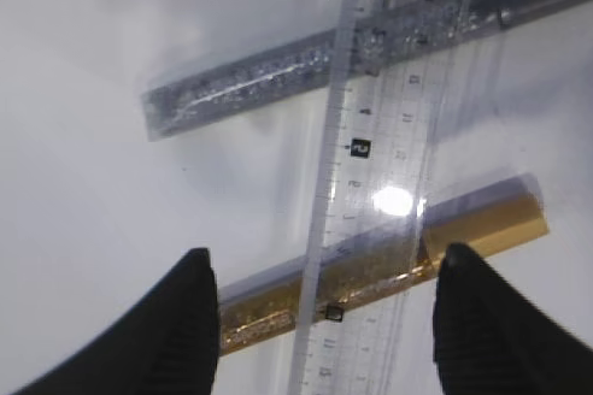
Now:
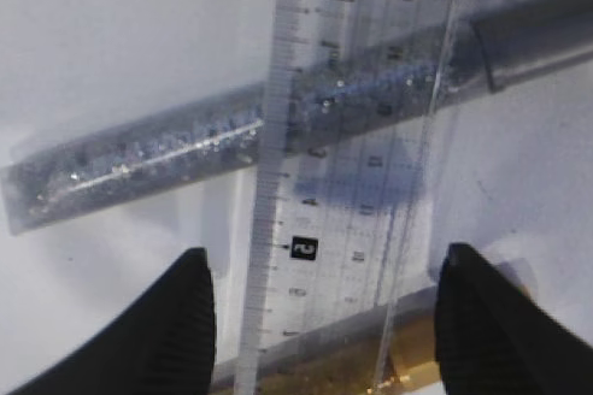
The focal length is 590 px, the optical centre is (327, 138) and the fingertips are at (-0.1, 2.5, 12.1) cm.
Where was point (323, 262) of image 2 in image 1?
[374, 159]
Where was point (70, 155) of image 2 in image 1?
[195, 80]
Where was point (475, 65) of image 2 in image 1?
[489, 8]
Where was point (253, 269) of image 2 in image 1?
[322, 164]
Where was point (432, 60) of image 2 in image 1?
[456, 3]
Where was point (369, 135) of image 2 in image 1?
[410, 60]
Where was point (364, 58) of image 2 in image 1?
[408, 1]
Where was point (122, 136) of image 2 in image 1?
[232, 66]
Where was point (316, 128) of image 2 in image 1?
[372, 54]
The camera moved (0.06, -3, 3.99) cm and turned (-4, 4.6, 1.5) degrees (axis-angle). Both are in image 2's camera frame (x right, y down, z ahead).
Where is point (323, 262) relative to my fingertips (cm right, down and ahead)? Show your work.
Match in image 1: (374, 159)
Lens distortion: small
Without the rotation = (374, 159) rotated by (4, -4.6, -1.5) degrees = (327, 117)
Parallax in y = 117 − 262 = -145 px
Pixels from centre = 117 − 138 = -21 px
Depth = (focal length × move down − pixels from centre × move ahead) / parallax = (590 × (-3) − (-21) × 3.99) / (-145) = (-1770 − (-83.79)) / (-145) = -1686.21 / (-145) = 11.6 cm
Right of the camera = (x − centre x) × depth / focal length = (323 − 327) × 11.6 / 590 = -0.1 cm
Down from the camera = (y − centre y) × depth / focal length = (262 − 138) × 11.6 / 590 = 2.4 cm
From the fingertips = (right, down, depth) − fingertips = (-0.1, 2.4, 11.6) − (-0.1, 2.5, 12.1) = (0.0, -0.1, -0.5) cm
Between the fingers? yes
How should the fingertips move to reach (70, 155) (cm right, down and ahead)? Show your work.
Match in image 1: (195, 80)
Lens distortion: small
Without the rotation = (195, 80) rotated by (4, -4.6, -1.5) degrees = (141, 41)
Parallax in y = 41 − 155 = -114 px
Pixels from centre = 41 − 138 = -97 px
Depth = (focal length × move down − pixels from centre × move ahead) / parallax = (590 × (-3) − (-97) × 3.99) / (-114) = (-1770 − (-387.03)) / (-114) = -1382.97 / (-114) = 12.1 cm
Right of the camera = (x − centre x) × depth / focal length = (70 − 327) × 12.1 / 590 = -5.3 cm
Down from the camera = (y − centre y) × depth / focal length = (155 − 138) × 12.1 / 590 = 0.3 cm
From the fingertips = (right, down, depth) − fingertips = (-5.3, 0.3, 12.1) − (-0.1, 2.5, 12.1) = (-5.2, -2.2, 0.0) cm
Between the fingers? no
